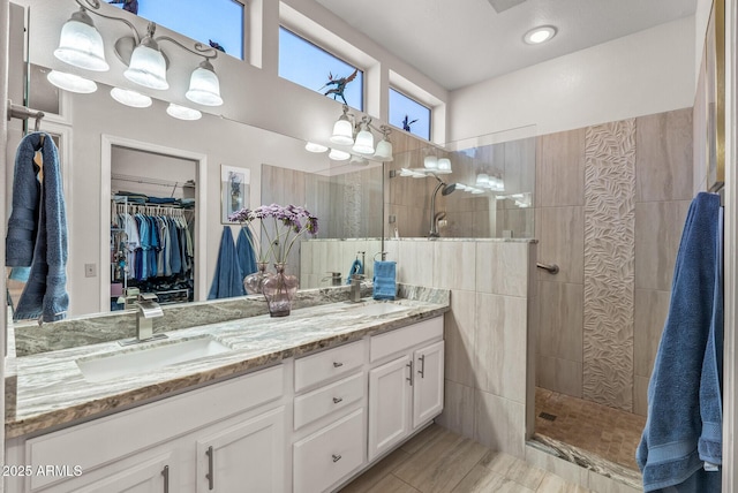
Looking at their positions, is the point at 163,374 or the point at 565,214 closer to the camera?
the point at 163,374

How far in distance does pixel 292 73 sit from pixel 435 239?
1499 mm

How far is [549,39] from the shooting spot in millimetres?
2609

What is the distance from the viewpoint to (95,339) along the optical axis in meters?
1.36

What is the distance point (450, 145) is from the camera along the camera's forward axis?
2740 millimetres

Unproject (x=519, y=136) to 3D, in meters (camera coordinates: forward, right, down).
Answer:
(2.31, 1.03, -0.76)

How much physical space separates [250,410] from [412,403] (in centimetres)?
107

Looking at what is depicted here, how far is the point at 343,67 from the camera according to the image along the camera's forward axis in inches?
103

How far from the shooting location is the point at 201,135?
1677 mm

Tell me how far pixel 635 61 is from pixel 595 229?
127cm

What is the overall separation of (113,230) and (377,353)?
4.36ft

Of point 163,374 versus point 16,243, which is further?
point 163,374

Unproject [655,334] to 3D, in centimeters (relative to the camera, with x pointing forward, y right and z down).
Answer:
(238, 202, 62)

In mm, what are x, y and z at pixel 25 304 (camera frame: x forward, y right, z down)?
(950, -965, 164)

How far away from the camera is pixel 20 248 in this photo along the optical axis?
0.90 meters

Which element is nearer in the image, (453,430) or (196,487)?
(196,487)

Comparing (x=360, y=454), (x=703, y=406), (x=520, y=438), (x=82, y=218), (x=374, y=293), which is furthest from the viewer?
(x=374, y=293)

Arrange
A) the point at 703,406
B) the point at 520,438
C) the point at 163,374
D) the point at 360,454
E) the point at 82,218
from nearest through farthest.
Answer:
1. the point at 703,406
2. the point at 163,374
3. the point at 82,218
4. the point at 360,454
5. the point at 520,438

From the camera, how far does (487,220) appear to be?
231 centimetres

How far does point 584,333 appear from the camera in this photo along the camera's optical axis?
269 centimetres

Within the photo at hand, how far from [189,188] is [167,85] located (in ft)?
1.59

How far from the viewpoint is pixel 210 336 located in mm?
1503

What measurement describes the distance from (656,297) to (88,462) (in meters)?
3.17
